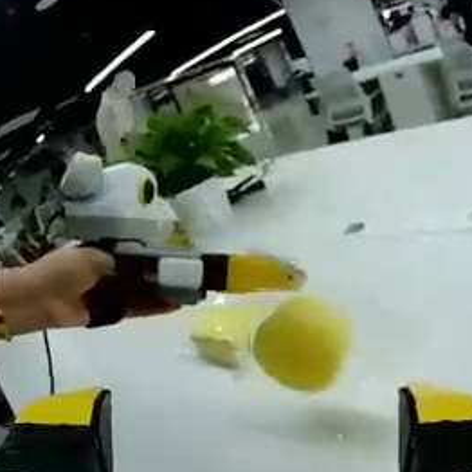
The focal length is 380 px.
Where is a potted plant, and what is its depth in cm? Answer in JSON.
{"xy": [191, 150], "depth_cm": 89.6}
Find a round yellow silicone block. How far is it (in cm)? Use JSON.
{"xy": [305, 339], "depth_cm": 28.1}
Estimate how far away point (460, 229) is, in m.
0.504
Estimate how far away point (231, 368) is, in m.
0.459
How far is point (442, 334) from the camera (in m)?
0.353
